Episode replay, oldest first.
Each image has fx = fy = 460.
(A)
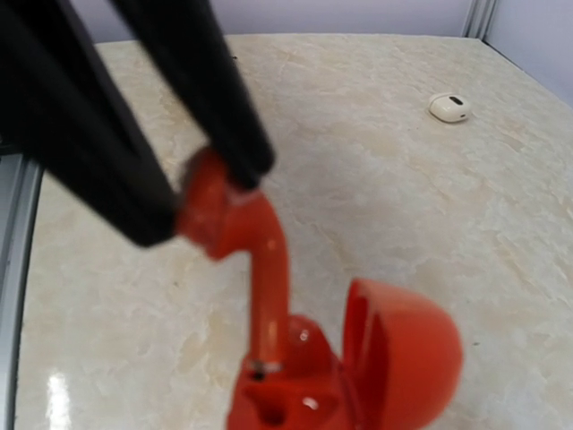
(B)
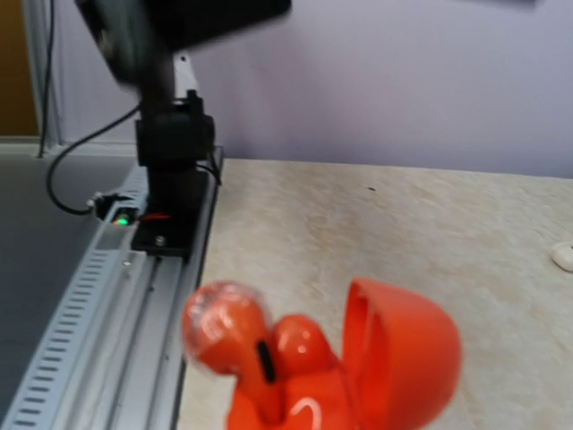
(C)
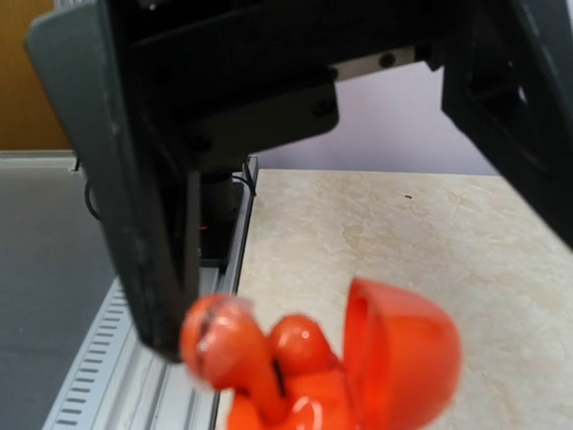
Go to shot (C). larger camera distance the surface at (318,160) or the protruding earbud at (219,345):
The surface at (318,160).
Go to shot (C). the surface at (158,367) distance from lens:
36.9cm.
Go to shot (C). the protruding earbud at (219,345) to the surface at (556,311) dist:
47.4cm.
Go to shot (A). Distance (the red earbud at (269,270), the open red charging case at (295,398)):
2.2cm.
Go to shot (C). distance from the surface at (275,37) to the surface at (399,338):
8.4cm.
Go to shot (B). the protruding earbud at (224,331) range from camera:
7.6cm.
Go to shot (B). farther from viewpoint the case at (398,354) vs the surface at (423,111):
The surface at (423,111).
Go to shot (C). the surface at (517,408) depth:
33.1cm.
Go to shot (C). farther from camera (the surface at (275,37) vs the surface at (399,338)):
The surface at (275,37).
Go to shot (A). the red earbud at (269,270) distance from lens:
6.9cm.
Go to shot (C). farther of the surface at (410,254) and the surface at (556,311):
The surface at (410,254).
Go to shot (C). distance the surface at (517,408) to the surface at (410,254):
22.6cm.
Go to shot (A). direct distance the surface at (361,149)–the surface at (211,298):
23.6cm.
